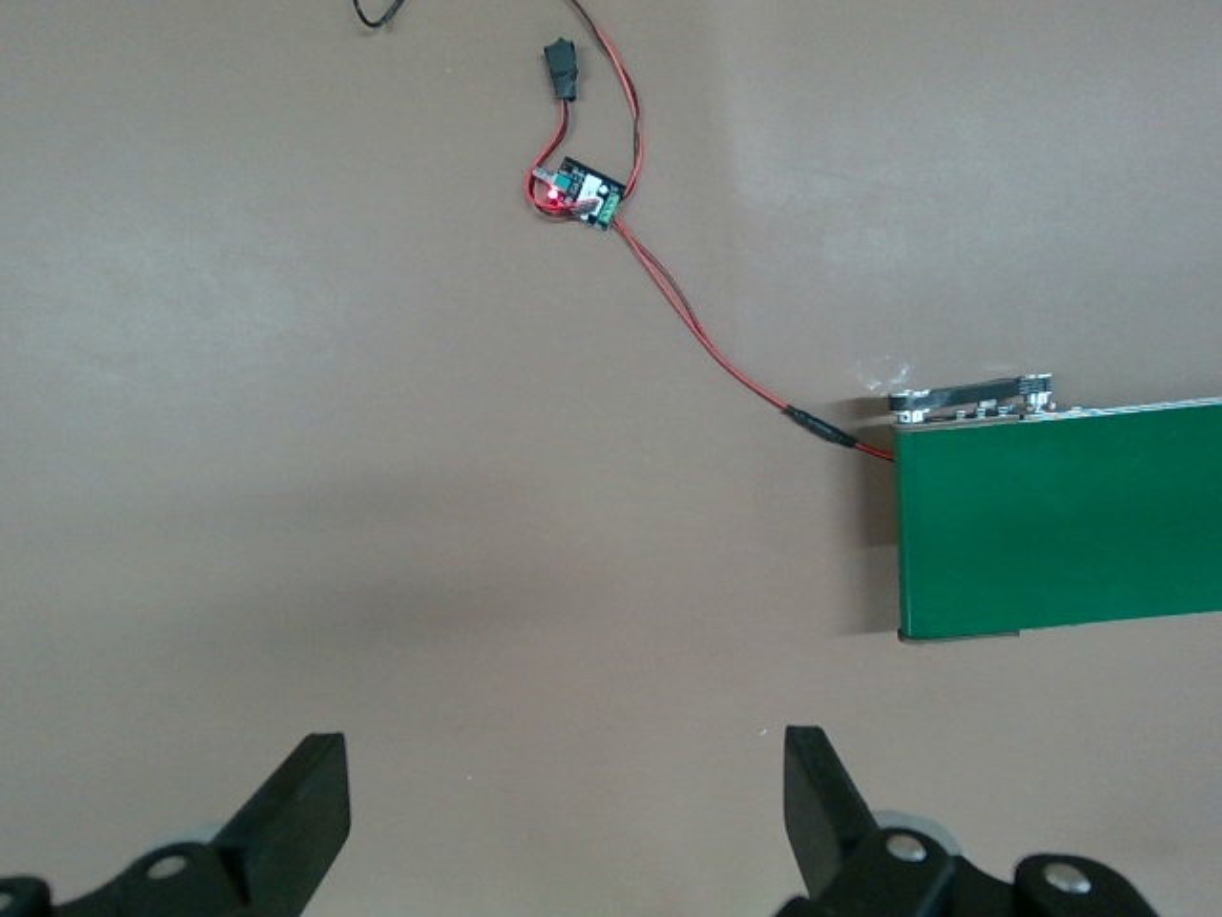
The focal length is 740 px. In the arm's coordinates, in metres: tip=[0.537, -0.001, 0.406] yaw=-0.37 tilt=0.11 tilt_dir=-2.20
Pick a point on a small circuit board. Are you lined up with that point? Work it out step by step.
Small circuit board: pixel (596, 195)
Going straight down, the gripper lands at: (618, 446)
Offset right in the picture ≈ -0.012 m
Offset up in the picture ≈ 0.183 m
Picture right, in the arm's axes = (cos(yaw), sin(yaw)) = (cos(-0.37), sin(-0.37)) = (0.932, -0.362)
Picture up, in the arm's axes = (-sin(yaw), cos(yaw)) = (0.362, 0.932)
Move = offset right · picture right + offset up · picture up = -0.012 · (0.932, -0.362) + 0.183 · (0.362, 0.932) = (0.055, 0.175) m
Goal = tip + move = (0.537, -0.001) + (0.055, 0.175) = (0.592, 0.174) m
Length of the move = √(0.055² + 0.175²) = 0.183 m
Lined up (within 0.02 m)? 0.183 ≥ 0.02, so no
